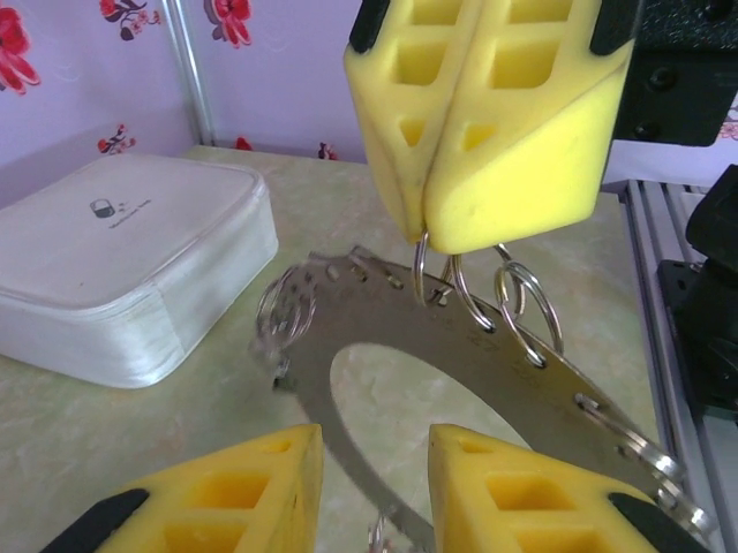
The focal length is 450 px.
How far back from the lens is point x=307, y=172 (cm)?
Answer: 71.5
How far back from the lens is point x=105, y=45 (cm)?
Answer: 64.4
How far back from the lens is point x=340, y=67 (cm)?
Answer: 71.0
